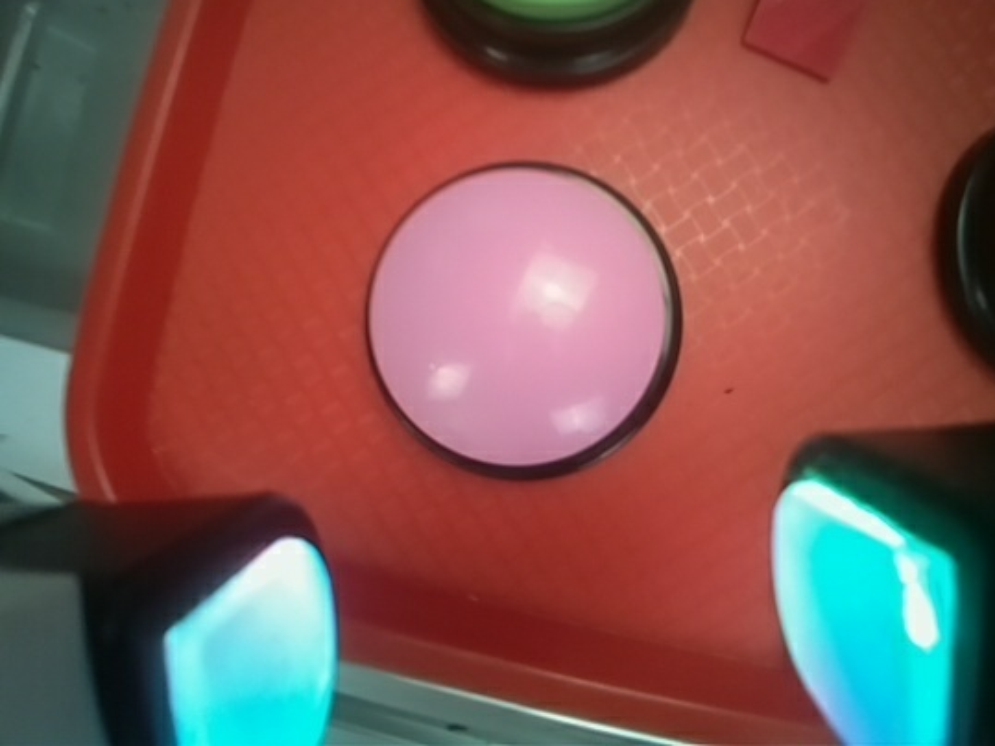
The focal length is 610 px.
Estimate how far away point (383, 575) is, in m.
0.172
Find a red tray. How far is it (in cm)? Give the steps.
Pixel: (600, 593)
Edge pixels: (129, 148), (974, 359)
Size in pixels = √((974 - 129)² + (359 - 148)²) = 871 px
Real size ≈ 25.0 cm
Depth = focal length × real size / size in pixels = 610 × 25.0 / 871 = 17.5 cm
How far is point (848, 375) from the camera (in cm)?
17.3
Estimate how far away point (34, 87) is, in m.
0.187
